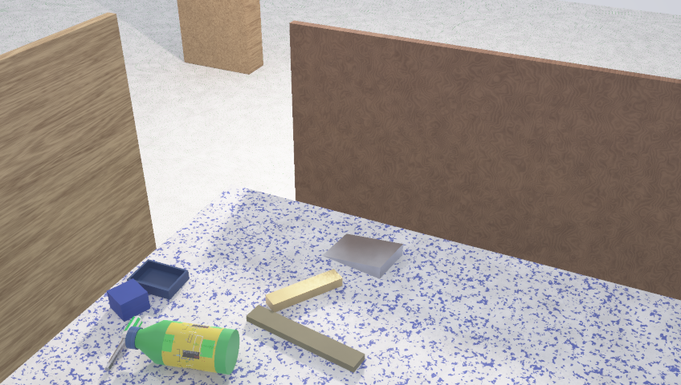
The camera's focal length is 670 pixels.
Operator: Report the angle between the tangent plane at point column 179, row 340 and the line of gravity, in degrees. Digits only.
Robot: 57
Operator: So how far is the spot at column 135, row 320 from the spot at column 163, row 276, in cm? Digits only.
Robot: 11.7
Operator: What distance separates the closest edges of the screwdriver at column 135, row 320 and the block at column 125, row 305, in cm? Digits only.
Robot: 1.2
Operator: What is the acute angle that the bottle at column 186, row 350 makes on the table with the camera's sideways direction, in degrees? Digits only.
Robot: 10
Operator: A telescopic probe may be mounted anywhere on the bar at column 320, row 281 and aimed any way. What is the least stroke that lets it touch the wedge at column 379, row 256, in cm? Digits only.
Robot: 3.5
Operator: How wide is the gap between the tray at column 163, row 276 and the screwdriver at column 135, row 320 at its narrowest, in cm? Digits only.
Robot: 5.9
